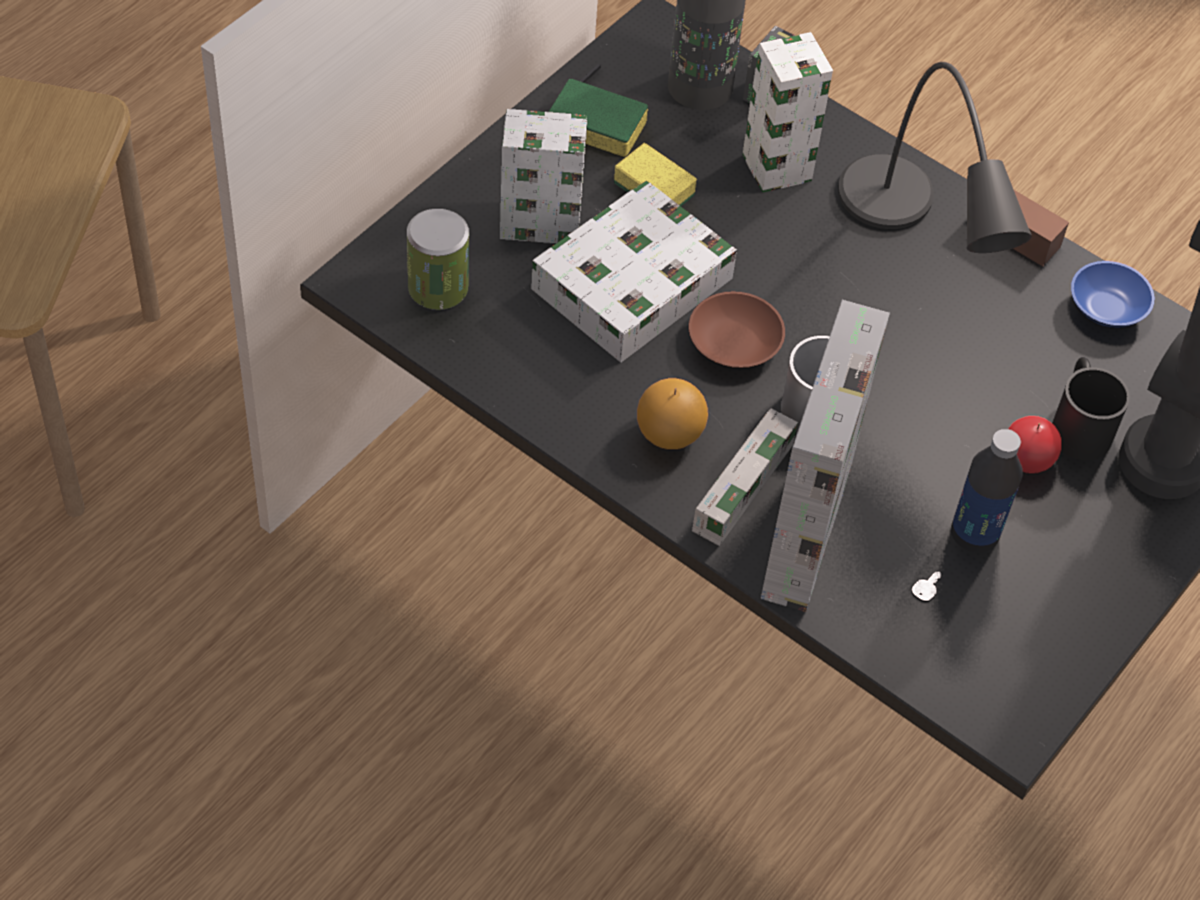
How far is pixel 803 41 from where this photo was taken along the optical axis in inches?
109.00

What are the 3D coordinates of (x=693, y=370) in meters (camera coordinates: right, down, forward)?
(0.113, -0.096, 2.711)

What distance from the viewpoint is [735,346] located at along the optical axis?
2731 mm

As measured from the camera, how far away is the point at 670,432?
8.489 ft

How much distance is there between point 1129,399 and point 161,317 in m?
1.608

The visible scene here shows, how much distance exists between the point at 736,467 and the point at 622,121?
571mm

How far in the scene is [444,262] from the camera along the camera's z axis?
2669mm

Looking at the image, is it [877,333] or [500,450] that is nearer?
[877,333]

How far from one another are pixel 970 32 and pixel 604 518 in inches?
49.75

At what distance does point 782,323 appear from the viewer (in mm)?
2729

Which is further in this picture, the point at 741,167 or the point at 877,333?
the point at 741,167

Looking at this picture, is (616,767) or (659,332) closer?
(659,332)

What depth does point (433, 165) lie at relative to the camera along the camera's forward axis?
3082mm

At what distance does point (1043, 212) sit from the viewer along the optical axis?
111.36 inches

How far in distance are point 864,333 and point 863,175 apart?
563 mm

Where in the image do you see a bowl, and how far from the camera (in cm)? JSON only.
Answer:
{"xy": [1112, 294], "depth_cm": 281.3}

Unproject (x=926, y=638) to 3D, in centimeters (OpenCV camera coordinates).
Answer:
(36.6, 21.1, 250.5)

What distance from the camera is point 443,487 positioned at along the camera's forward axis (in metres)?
3.371

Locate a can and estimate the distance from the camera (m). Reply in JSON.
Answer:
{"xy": [437, 259], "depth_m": 2.663}
